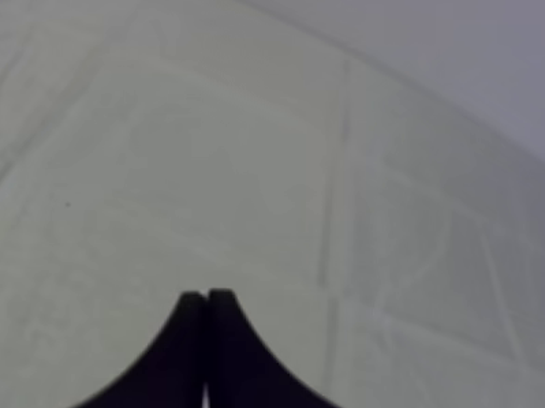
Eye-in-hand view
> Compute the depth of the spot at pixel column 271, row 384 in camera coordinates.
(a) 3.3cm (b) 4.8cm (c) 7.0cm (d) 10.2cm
(c) 7.0cm
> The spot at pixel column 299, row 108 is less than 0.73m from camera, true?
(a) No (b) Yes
(b) Yes
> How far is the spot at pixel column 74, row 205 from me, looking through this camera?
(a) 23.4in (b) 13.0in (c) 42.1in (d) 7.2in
(b) 13.0in
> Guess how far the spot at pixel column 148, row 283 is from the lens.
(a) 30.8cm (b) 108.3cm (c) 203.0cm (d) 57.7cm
(a) 30.8cm
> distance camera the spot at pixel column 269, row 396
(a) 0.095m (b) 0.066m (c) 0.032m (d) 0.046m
(b) 0.066m
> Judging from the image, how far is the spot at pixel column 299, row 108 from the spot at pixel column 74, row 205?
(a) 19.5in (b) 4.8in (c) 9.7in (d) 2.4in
(c) 9.7in
